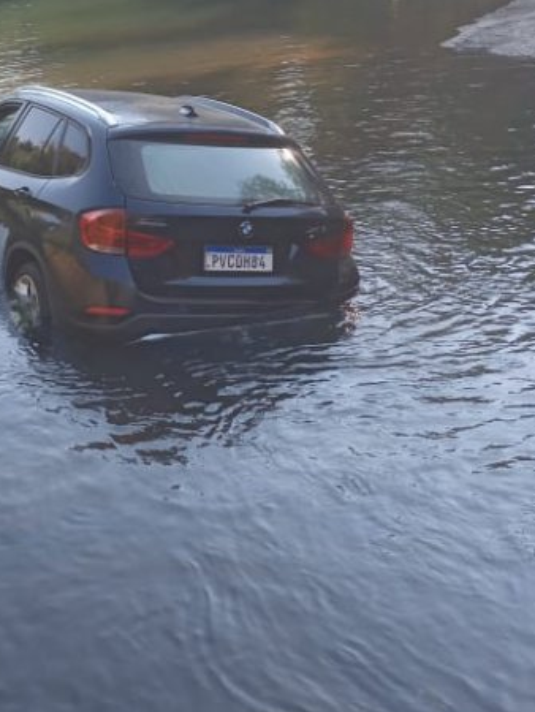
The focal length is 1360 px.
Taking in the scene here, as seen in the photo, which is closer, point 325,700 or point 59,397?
point 325,700

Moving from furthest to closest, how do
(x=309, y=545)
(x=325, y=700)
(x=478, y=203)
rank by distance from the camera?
(x=478, y=203) → (x=309, y=545) → (x=325, y=700)

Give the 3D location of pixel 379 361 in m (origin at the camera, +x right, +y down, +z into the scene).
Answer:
(0.68, 0.03, 8.47)

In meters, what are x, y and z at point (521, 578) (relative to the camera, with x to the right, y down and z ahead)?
(1.08, 0.94, 6.05)

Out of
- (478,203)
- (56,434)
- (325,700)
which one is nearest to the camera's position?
(325,700)

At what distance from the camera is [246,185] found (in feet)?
27.6

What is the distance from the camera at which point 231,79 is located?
1915 cm

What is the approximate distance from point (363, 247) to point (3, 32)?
1653 centimetres

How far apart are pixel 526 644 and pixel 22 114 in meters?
5.74

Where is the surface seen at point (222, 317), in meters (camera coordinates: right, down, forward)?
(-0.28, -0.24, 8.33)

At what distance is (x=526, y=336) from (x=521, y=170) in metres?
4.94

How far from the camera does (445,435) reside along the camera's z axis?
7.43 meters

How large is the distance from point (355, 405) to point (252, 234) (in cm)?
126

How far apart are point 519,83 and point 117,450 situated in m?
12.3

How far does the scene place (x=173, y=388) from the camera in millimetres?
8075

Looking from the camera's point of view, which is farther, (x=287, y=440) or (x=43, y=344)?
(x=43, y=344)

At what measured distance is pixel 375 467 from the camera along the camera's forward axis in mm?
7050

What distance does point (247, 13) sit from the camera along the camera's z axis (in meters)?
25.9

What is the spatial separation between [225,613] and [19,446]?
205 centimetres

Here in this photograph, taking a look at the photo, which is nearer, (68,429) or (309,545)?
(309,545)

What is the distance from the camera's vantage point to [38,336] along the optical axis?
8.78m

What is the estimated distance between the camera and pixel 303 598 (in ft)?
19.2

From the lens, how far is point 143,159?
828 cm
